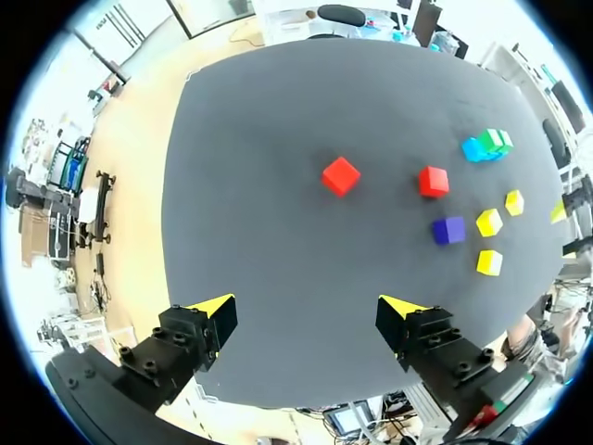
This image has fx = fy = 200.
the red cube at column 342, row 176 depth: 20.5 cm
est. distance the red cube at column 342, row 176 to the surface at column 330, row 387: 27.4 cm
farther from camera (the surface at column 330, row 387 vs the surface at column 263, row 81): the surface at column 263, row 81
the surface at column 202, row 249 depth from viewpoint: 23.6 cm
